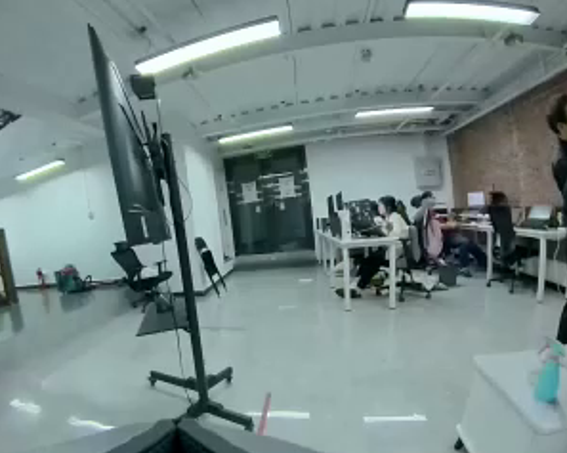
Input: What's the camera's distance to point (x=405, y=364) (meters)? Round it.
Output: 2.0
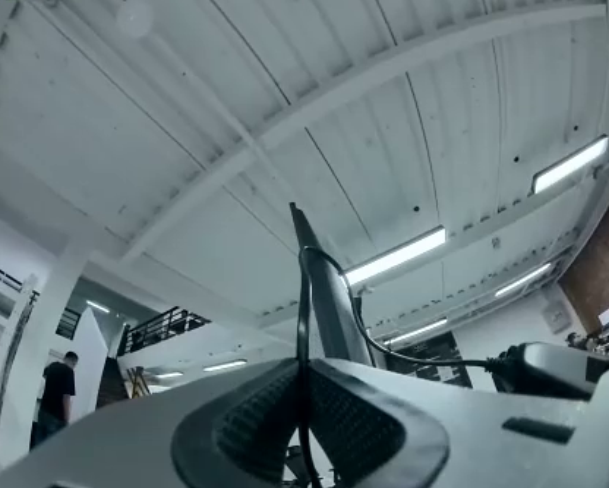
Input: What's the camera's distance to point (x=314, y=57) (meters)? Round it.
Output: 1.1
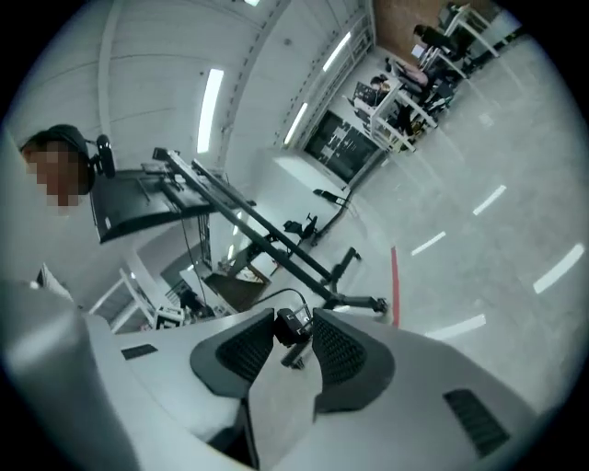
Input: What's the camera's distance to point (x=381, y=231) (meters)? Round it.
Output: 1.0
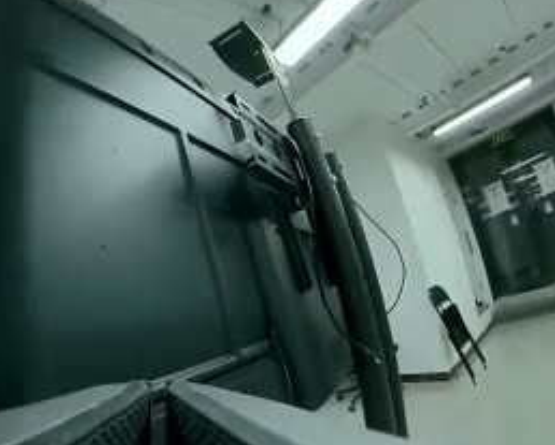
Input: What's the camera's distance to point (x=332, y=95) (meters)? Round it.
Output: 3.2
